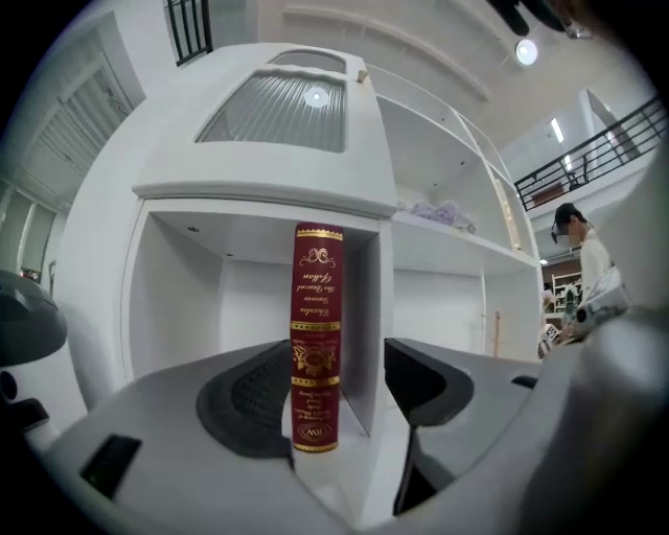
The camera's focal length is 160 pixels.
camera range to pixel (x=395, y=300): 42.7 cm.
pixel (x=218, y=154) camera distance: 11.6 cm.
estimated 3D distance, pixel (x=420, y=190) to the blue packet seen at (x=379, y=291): Not in this picture.
